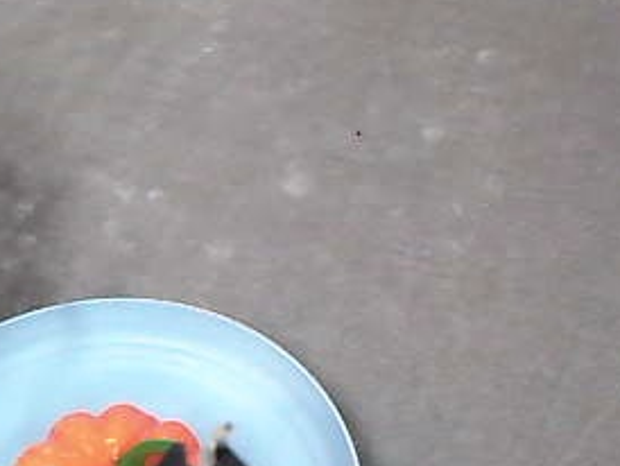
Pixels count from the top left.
From where the camera sits, does the spot at <179, 227> lie nearer than the spot at <363, 5>? Format: JSON
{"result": true}

From where the camera sits, does the spot at <200, 358> lie nearer than the spot at <39, 179>? Format: JSON
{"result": true}

From where the camera sits, does the spot at <356, 16> lie nearer than the spot at <170, 249>? Format: JSON
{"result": false}

Estimate the distance from the camera to the spot at <537, 369>. (in m) Format: JSON
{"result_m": 0.459}

Could you tell me how far apart the spot at <537, 369> and the spot at <179, 227> really are in m? Format: JSON
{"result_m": 0.185}

